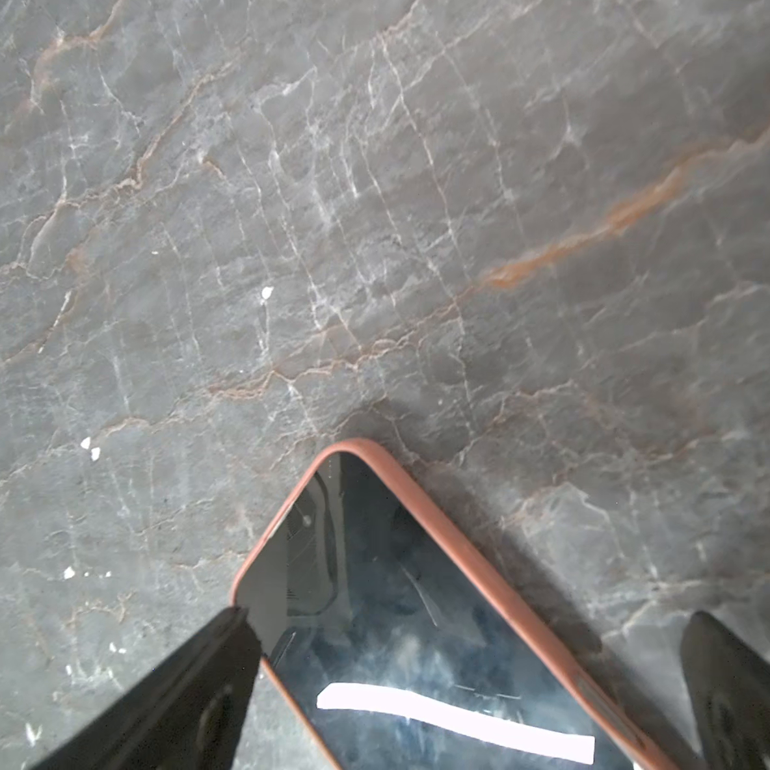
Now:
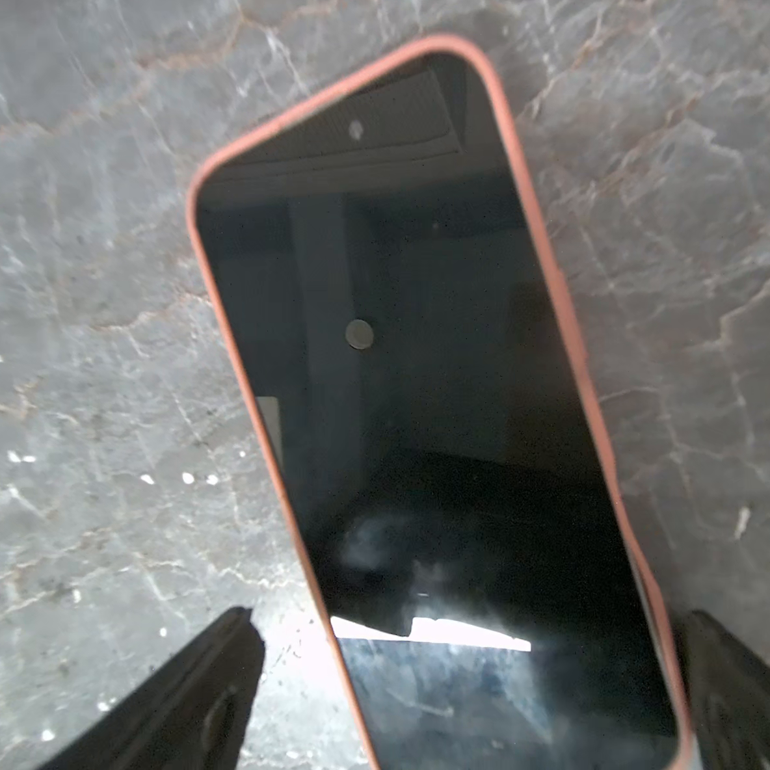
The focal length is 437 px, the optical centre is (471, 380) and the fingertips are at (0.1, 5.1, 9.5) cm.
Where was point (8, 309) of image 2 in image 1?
[118, 541]
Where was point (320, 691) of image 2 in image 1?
out of view
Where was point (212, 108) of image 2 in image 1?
[252, 426]
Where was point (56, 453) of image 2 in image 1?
[140, 650]
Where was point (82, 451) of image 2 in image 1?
[156, 652]
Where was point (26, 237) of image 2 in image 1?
[133, 493]
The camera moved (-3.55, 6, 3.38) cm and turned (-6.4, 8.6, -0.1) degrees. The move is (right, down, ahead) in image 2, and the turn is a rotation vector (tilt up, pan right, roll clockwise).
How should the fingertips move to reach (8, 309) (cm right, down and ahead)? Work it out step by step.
Match in image 1: (118, 541)
Lens distortion: small, but non-square pixels can throw off triangulation
Depth ≈ 12.3 cm
Right of the camera = (x − centre x) × depth ÷ focal length = (8 − 471) × 12.3 ÷ 437 = -13.0 cm
Down from the camera = (y − centre y) × depth ÷ focal length = (309 − 380) × 12.3 ÷ 437 = -2.0 cm
From the fingertips = (right, down, depth) − fingertips = (-13.0, -2.0, 12.3) − (0.1, 5.1, 9.5) = (-13.1, -7.1, 2.8) cm
Between the fingers? no
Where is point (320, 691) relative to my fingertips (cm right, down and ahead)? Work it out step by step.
Match in image 1: out of view, so can't triangulate
Depth ≈ 11.6 cm
Right of the camera ≈ -4.0 cm
Down from the camera ≈ 7.7 cm
From the fingertips = (right, down, depth) − fingertips = (-4.0, 7.7, 11.6) − (0.1, 5.1, 9.5) = (-4.1, 2.6, 2.1) cm
Between the fingers? no
